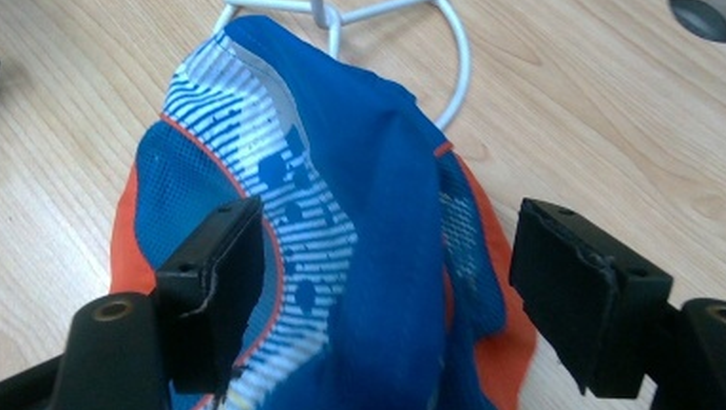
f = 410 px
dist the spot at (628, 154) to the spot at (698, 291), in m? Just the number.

0.070

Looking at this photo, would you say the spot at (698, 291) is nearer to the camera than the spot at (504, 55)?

yes

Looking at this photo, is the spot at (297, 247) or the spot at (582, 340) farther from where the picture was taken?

spot at (297, 247)

